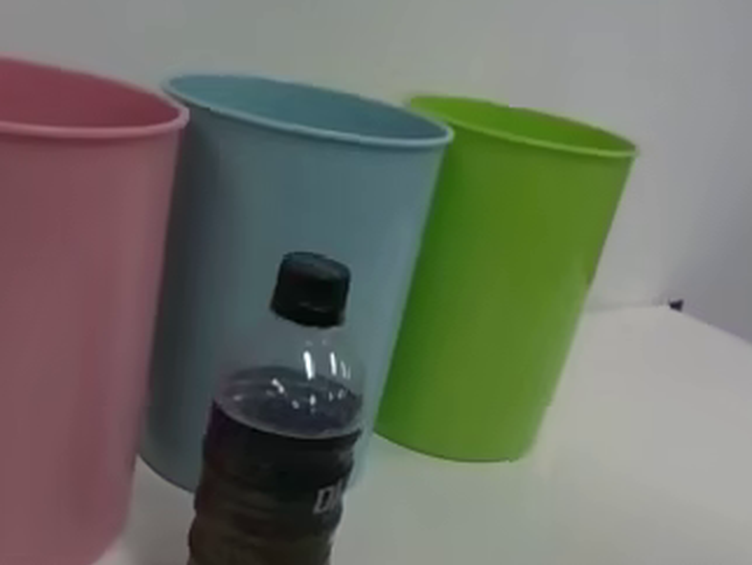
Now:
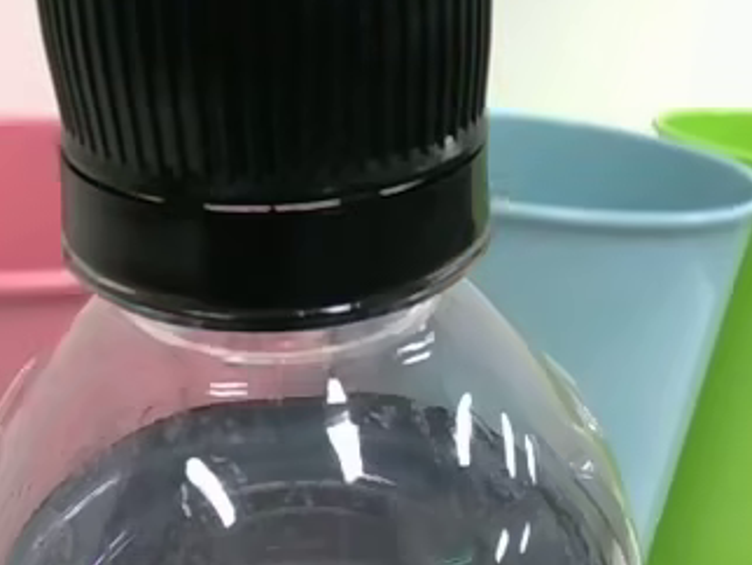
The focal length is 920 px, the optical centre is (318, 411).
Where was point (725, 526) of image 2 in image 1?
[440, 368]
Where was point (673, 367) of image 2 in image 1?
[393, 236]
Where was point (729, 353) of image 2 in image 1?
[440, 248]
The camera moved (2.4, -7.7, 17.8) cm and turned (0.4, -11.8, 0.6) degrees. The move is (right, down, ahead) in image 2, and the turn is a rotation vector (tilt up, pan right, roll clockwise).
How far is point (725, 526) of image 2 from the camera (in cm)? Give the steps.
In image 1: (440, 368)
Lens distortion: small
Corrected for the turn = (440, 368) rotated by (-0.4, 11.8, -0.6) degrees = (641, 370)
Disparity in y = 370 − 526 = -156 px
Pixels from centre = 370 − 411 = -41 px
Depth = (focal length × move down − pixels from centre × move ahead) ÷ disparity = (920 × (-7.7) − (-41) × 17.8) ÷ (-156) = (-7084 − (-729.8)) ÷ (-156) = -6354.2 ÷ (-156) = 40.7 cm
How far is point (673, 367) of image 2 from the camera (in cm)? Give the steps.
In image 1: (393, 236)
Lens distortion: small
Corrected for the turn = (393, 236) rotated by (-0.4, 11.8, -0.6) degrees = (588, 234)
Disparity in y = 234 − 367 = -133 px
Pixels from centre = 234 − 411 = -177 px
Depth = (focal length × move down − pixels from centre × move ahead) ÷ disparity = (920 × (-7.7) − (-177) × 17.8) ÷ (-133) = (-7084 − (-3150.6)) ÷ (-133) = -3933.4 ÷ (-133) = 29.6 cm
